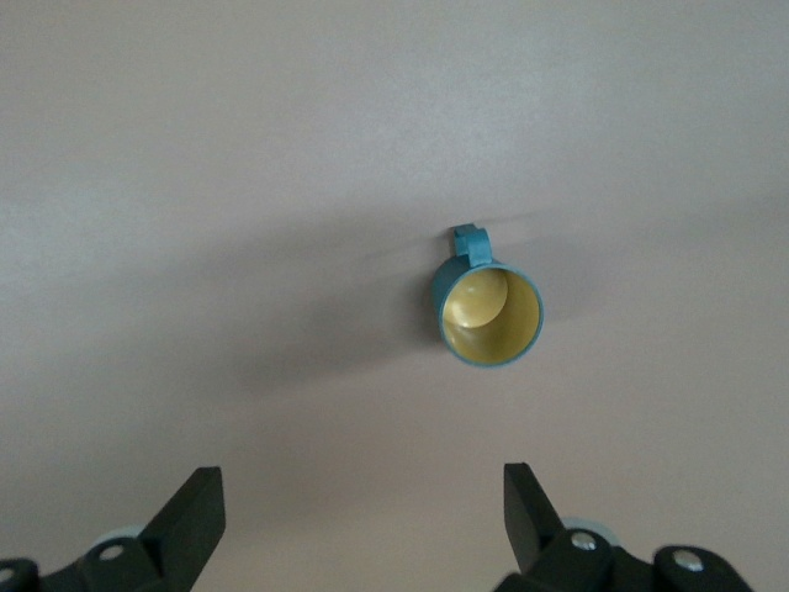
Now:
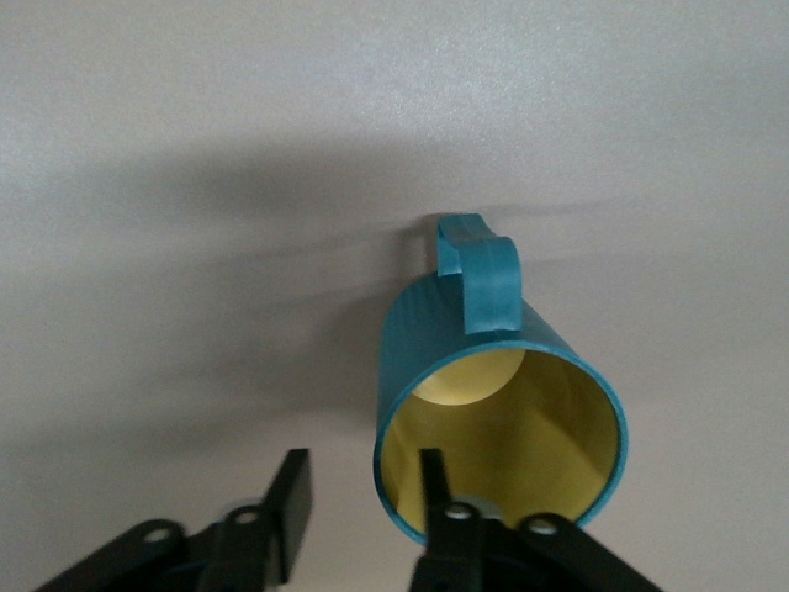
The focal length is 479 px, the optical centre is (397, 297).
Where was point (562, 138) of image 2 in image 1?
[509, 184]
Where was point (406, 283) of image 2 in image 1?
[441, 263]
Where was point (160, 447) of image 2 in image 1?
[317, 367]
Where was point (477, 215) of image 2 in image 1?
[472, 224]
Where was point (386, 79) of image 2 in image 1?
[423, 167]
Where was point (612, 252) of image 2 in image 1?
[544, 236]
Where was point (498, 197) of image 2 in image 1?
[482, 215]
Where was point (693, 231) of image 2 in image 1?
[583, 221]
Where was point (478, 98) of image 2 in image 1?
[467, 170]
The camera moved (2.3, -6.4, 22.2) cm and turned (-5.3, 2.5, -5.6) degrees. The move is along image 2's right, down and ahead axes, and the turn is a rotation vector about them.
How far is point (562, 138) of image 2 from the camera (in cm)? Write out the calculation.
Match in image 1: (509, 184)
Lens distortion: small
Corrected for the turn = (509, 184) rotated by (5.3, -2.5, 5.6) degrees = (503, 148)
Disparity in x = 503 - 562 = -59 px
Pixels from centre = 503 - 397 = 106 px
Depth = (focal length * move right - pixels from centre * move ahead) / disparity = (479 * 2.3 - 106 * 22.2) / (-59) = (1101.7 - 2353.2) / (-59) = -1251.5 / (-59) = 21.2 cm
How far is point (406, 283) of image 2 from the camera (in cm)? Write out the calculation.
Match in image 1: (441, 263)
Lens distortion: small
Corrected for the turn = (441, 263) rotated by (5.3, -2.5, 5.6) degrees = (426, 222)
Disparity in y = 222 - 283 = -61 px
Pixels from centre = 222 - 297 = -75 px
Depth = (focal length * move down - pixels from centre * move ahead) / disparity = (479 * (-6.4) - (-75) * 22.2) / (-61) = (-3065.6 - (-1665)) / (-61) = -1400.6 / (-61) = 23.0 cm
